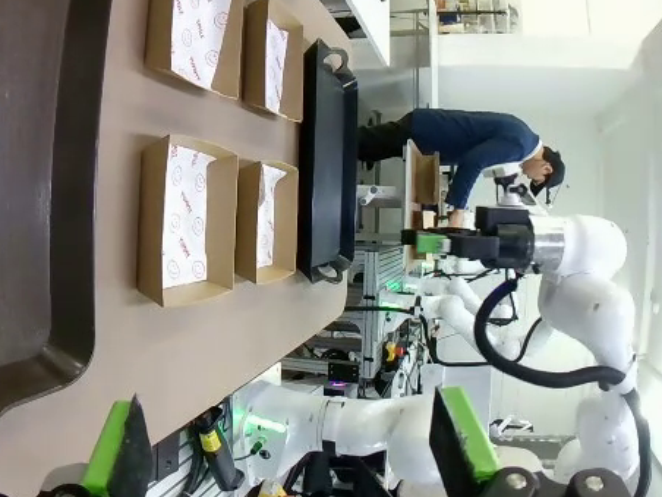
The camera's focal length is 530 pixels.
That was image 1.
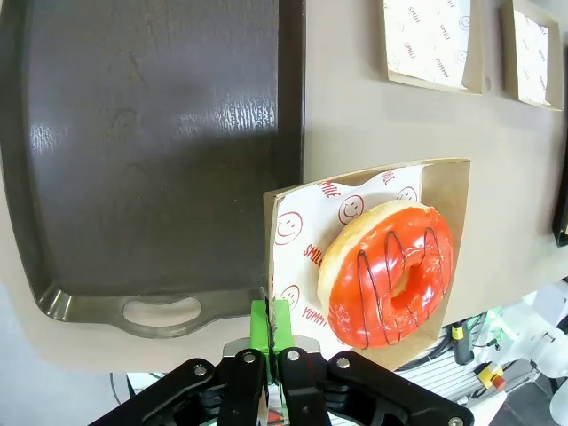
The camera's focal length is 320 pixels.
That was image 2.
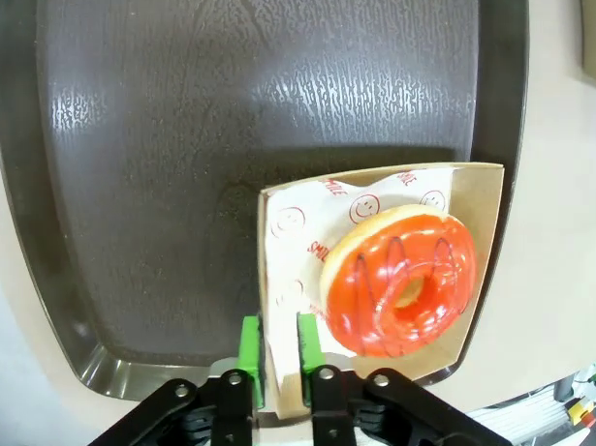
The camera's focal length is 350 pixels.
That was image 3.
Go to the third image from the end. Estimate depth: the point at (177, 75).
It's about 0.45 metres away.

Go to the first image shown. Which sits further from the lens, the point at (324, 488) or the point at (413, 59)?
The point at (413, 59), it's more distant.

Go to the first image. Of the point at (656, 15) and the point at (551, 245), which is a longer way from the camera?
The point at (656, 15) is further.

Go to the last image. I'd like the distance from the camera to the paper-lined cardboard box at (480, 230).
The paper-lined cardboard box at (480, 230) sits about 0.18 metres away.

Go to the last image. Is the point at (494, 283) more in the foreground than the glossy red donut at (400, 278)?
nope

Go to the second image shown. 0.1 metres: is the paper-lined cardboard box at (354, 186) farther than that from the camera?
yep

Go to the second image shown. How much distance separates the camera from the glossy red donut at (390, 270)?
0.15 metres or so.

